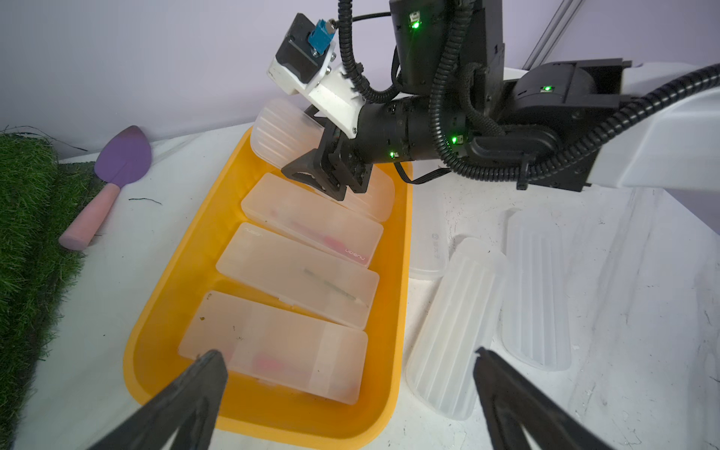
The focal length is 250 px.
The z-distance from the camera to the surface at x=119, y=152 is 15.8 inches.
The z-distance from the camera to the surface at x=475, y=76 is 6.7 inches.
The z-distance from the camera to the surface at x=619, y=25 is 21.0 inches.
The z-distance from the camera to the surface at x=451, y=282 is 14.0 inches.
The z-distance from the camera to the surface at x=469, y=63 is 6.6 inches.
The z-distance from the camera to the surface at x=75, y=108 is 15.2 inches.
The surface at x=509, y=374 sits 3.1 inches from the camera.
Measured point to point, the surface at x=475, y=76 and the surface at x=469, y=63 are 0.4 inches apart.
